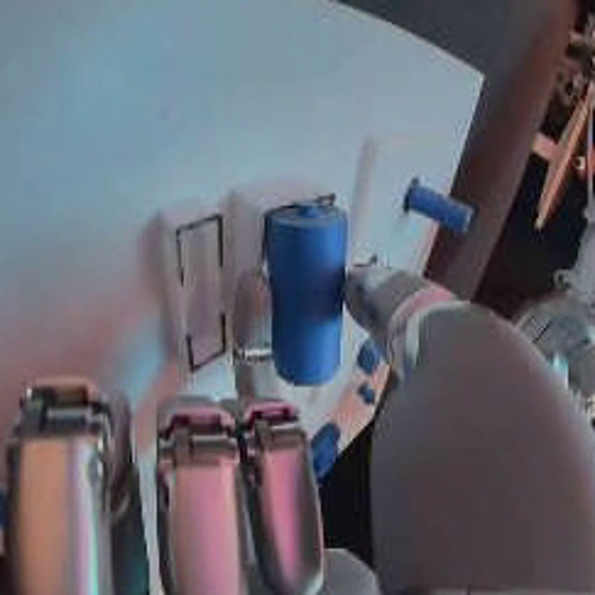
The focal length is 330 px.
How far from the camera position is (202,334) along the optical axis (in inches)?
5.27

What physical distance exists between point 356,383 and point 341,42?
24.9 centimetres

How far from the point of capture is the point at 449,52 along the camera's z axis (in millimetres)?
195

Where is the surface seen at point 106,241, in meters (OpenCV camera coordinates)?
(-0.064, -0.017, 0.101)

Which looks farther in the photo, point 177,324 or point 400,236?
point 400,236

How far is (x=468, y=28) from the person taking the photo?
0.649 ft

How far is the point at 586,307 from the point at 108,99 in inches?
14.89

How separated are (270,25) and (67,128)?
0.076 m

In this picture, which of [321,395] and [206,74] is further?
[321,395]

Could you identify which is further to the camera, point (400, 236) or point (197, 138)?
point (400, 236)

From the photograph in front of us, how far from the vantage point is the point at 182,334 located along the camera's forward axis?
128mm

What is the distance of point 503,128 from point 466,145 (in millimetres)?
123

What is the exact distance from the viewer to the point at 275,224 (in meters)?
0.119

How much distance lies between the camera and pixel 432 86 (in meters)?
0.197

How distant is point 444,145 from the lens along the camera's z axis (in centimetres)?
24.1

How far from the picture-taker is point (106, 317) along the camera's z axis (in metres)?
0.111

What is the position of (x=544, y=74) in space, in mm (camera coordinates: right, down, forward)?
(375, -300, 389)

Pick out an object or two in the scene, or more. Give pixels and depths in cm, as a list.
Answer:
- upright blue cylinder (302, 290): 12.3 cm
